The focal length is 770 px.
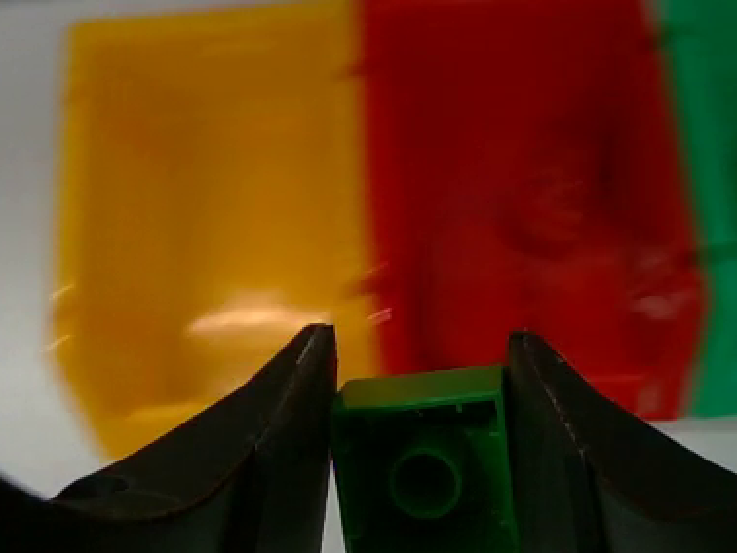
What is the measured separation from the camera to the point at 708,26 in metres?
0.33

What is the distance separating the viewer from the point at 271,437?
0.09 m

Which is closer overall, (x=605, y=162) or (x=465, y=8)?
(x=465, y=8)

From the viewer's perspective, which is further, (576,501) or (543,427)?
(543,427)

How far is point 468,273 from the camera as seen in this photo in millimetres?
353

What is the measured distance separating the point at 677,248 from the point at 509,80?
0.12 m

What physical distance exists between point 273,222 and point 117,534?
1.075 feet

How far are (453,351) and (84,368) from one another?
0.15 m

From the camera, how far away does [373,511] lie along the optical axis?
0.13 metres

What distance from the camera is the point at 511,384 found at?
125 millimetres

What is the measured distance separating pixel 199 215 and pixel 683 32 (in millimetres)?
231

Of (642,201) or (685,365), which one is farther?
(642,201)

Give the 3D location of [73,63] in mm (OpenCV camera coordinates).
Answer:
(-120, -87, 316)

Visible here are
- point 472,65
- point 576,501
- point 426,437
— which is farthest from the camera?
point 472,65

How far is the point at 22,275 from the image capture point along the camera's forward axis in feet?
1.25

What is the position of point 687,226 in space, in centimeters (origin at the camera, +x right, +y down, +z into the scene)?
(11.6, -1.8, 27.1)

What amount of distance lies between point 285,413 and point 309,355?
27mm

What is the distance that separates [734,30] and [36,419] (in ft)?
1.19

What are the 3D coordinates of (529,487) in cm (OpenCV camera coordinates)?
(2.3, 3.0, 10.8)

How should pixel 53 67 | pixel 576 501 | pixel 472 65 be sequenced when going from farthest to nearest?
pixel 53 67 > pixel 472 65 > pixel 576 501

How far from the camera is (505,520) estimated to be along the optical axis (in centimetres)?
12.8

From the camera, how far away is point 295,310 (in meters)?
0.36

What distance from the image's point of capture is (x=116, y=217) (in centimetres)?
32.9
